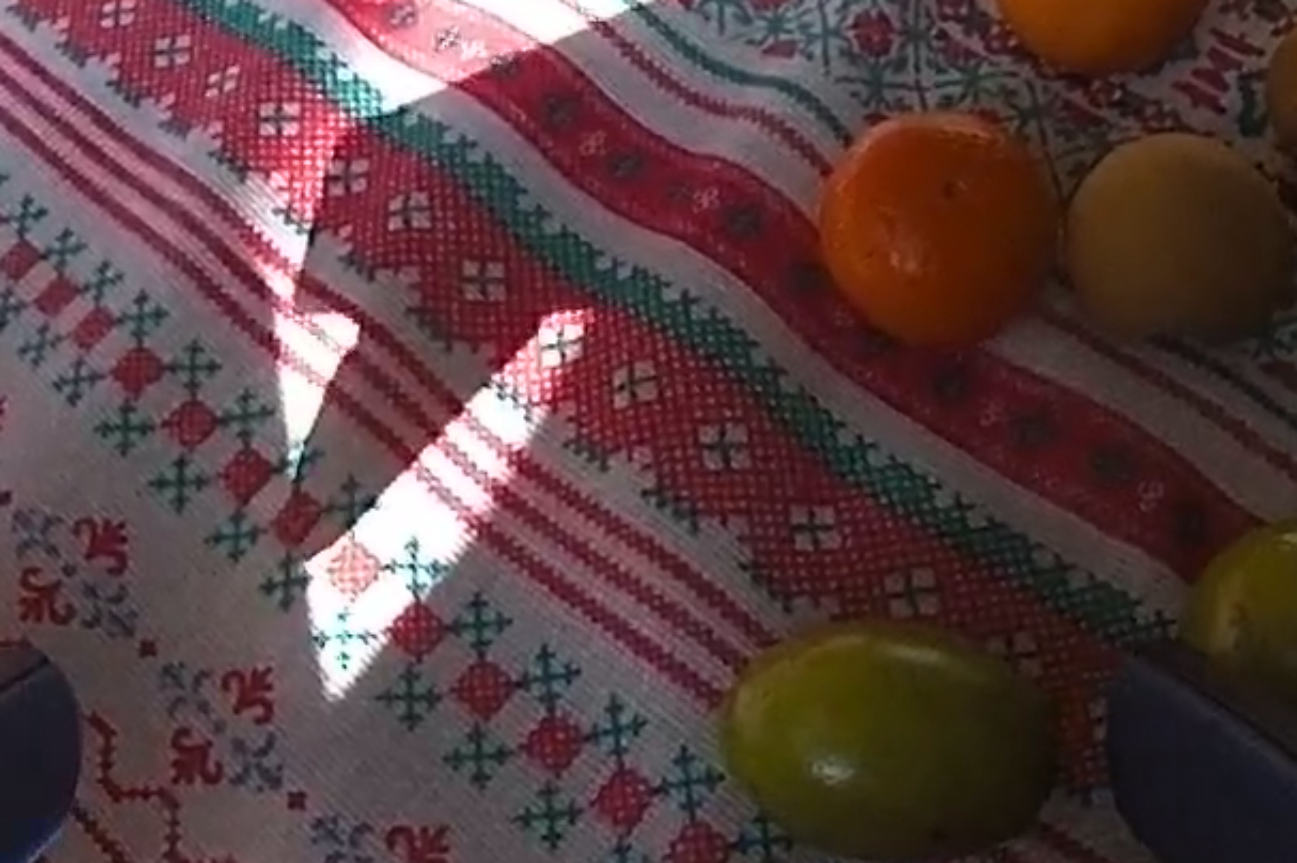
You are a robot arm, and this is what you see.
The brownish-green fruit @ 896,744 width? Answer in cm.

The real-world width of the brownish-green fruit @ 896,744 is close to 3.6 cm.

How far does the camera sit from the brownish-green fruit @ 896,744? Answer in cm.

The distance between the lens and the brownish-green fruit @ 896,744 is 15.7 cm.

